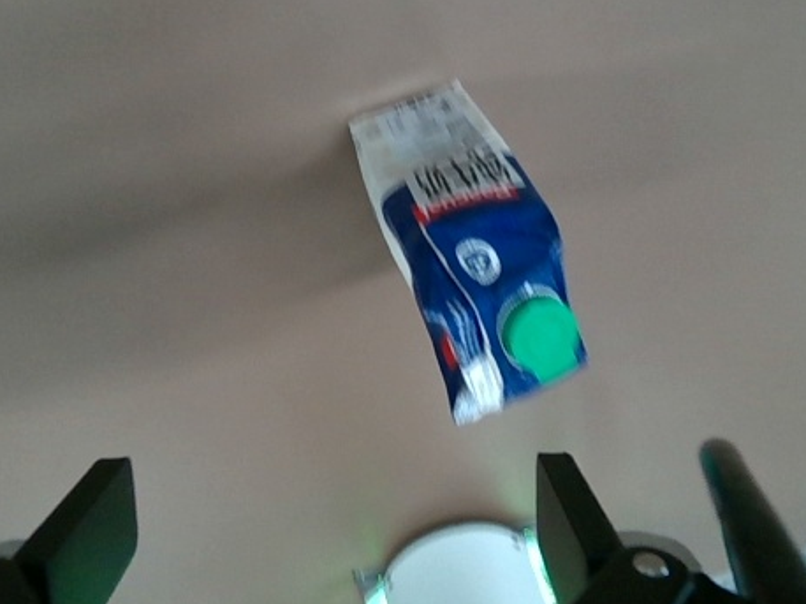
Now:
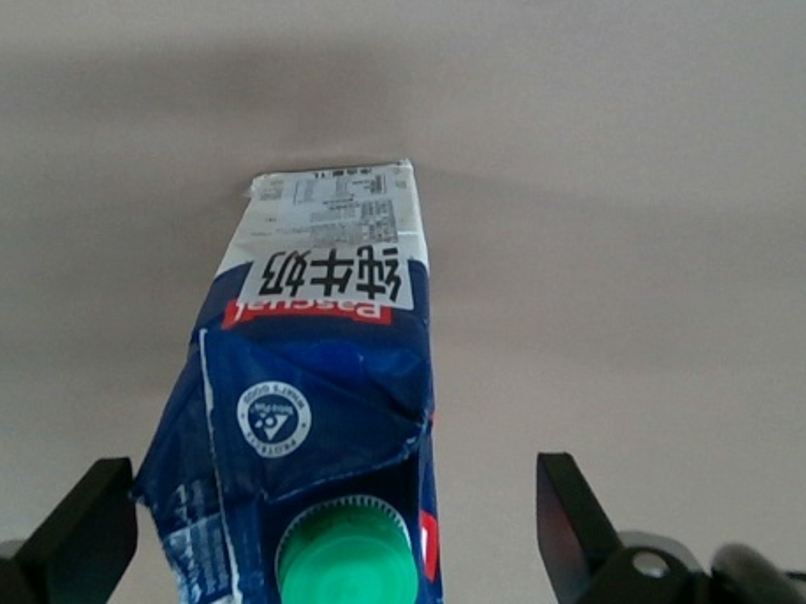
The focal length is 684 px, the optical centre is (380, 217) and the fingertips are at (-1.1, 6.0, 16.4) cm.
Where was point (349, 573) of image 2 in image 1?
[542, 327]
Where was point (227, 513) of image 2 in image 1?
[479, 314]
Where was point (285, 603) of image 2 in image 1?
[514, 350]
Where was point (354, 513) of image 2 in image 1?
[536, 297]
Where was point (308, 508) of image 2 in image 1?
[513, 301]
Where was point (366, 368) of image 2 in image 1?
[517, 222]
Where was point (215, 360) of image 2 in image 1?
[436, 240]
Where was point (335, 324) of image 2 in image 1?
[489, 205]
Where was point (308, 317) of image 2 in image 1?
[471, 205]
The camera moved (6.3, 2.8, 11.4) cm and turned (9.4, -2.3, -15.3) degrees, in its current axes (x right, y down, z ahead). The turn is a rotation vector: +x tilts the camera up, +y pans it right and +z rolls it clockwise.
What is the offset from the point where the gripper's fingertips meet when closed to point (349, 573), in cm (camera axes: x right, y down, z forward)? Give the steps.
In image 1: (542, 327)
Lens distortion: small
Corrected for the turn = (542, 327) rotated by (-9.4, 2.3, 15.3) degrees = (527, 492)
Parallax in x = 527 − 349 = 178 px
Pixels from centre = 527 − 380 = 147 px
Depth = (focal length × move right − pixels from centre × move ahead) ÷ parallax = (684 × 6.3 − 147 × 11.4) ÷ 178 = (4309.2 − 1675.8) ÷ 178 = 2633.4 ÷ 178 = 14.8 cm
Right of the camera = (x − centre x) × depth ÷ focal length = (349 − 380) × 14.8 ÷ 684 = -0.7 cm
Down from the camera = (y − centre y) × depth ÷ focal length = (573 − 217) × 14.8 ÷ 684 = 7.7 cm
From the fingertips = (right, down, depth) − fingertips = (-0.7, 7.7, 14.8) − (-1.1, 6.0, 16.4) = (0.4, 1.7, -1.6) cm
If I closed now, would that point be between the fingertips? maybe
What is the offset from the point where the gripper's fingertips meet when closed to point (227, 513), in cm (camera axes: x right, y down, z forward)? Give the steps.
In image 1: (479, 314)
Lens distortion: small
Corrected for the turn = (479, 314) rotated by (-9.4, 2.3, 15.3) degrees = (466, 460)
Parallax in x = 466 − 227 = 239 px
Pixels from centre = 466 − 380 = 86 px
Depth = (focal length × move right − pixels from centre × move ahead) ÷ parallax = (684 × 6.3 − 86 × 11.4) ÷ 239 = (4309.2 − 980.4) ÷ 239 = 3328.8 ÷ 239 = 13.9 cm
Right of the camera = (x − centre x) × depth ÷ focal length = (227 − 380) × 13.9 ÷ 684 = -3.1 cm
Down from the camera = (y − centre y) × depth ÷ focal length = (513 − 217) × 13.9 ÷ 684 = 6.0 cm
From the fingertips = (right, down, depth) − fingertips = (-3.1, 6.0, 13.9) − (-1.1, 6.0, 16.4) = (-2.0, 0.0, -2.5) cm
If I closed now, would that point be between the fingertips? maybe
